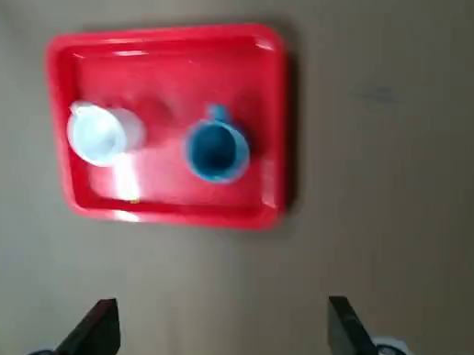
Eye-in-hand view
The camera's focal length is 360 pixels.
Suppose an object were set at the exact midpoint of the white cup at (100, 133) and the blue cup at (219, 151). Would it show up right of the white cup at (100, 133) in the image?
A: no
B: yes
B
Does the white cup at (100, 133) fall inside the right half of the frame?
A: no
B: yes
A
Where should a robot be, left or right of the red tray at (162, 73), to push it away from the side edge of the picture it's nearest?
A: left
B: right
A
